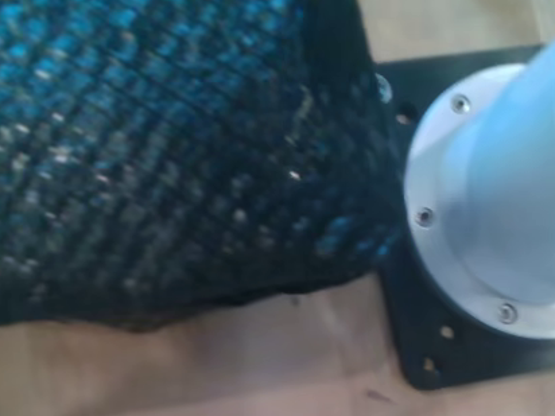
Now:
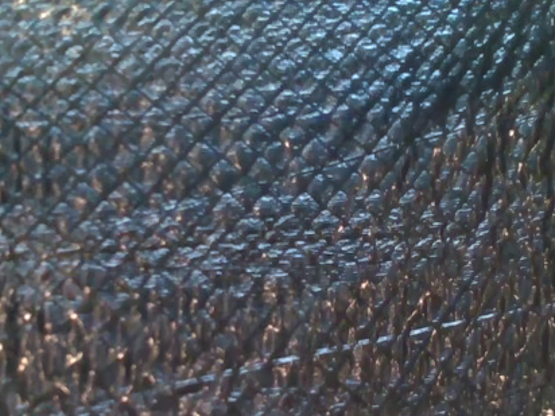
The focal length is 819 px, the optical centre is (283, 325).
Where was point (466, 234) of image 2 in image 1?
out of view
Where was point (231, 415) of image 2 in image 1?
out of view
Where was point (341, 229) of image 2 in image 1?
out of view
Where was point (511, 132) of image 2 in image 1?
out of view
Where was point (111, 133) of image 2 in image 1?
out of view
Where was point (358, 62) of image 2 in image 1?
out of view
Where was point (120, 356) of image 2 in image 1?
out of view
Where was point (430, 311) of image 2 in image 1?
out of view
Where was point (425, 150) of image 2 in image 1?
out of view
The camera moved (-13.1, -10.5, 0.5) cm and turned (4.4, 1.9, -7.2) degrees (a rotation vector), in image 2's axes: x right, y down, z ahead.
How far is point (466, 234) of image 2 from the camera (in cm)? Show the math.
Same point in image 1: out of view, so can't triangulate
Depth ≈ 26.9 cm
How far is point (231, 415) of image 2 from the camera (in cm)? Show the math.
Same point in image 1: out of view, so can't triangulate
Depth ≈ 23.5 cm
